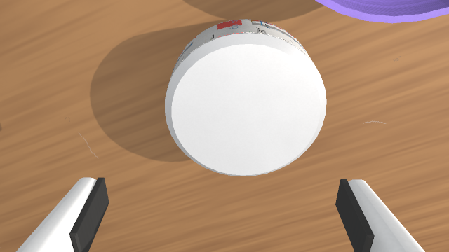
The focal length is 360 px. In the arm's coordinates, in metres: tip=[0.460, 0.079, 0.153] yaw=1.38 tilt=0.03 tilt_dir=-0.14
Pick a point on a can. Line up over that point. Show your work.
Can: at (245, 99)
Where the gripper would land: (223, 90)
Error right in the picture ≈ 0.011 m
Error up in the picture ≈ -0.005 m
Picture right, in the arm's axes = (cos(yaw), sin(yaw)) = (cos(1.38), sin(1.38)) = (0.190, 0.982)
Picture up, in the arm's axes = (-sin(yaw), cos(yaw)) = (-0.982, 0.190)
Move = error right × picture right + error up × picture up = 0.011 × (0.190, 0.982) + (-0.005) × (-0.982, 0.190) = (0.007, 0.010) m
New position = tip + move = (0.460, 0.079) + (0.007, 0.010) = (0.467, 0.089) m
Length of the move = √(0.007² + 0.010²) = 0.012 m
Already lined up (within 0.02 m)? 0.012 < 0.02, so yes
